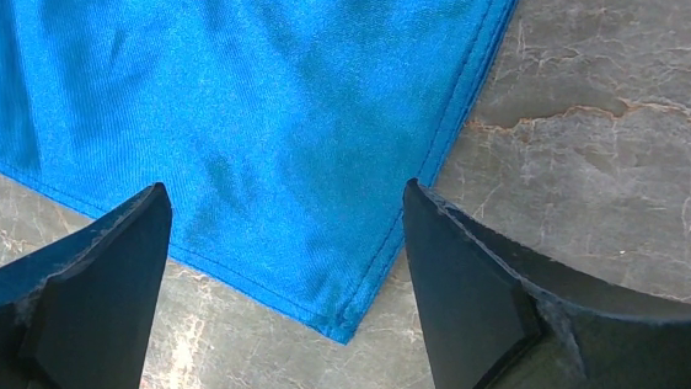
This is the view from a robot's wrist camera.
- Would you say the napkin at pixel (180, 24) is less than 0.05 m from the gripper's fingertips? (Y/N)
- N
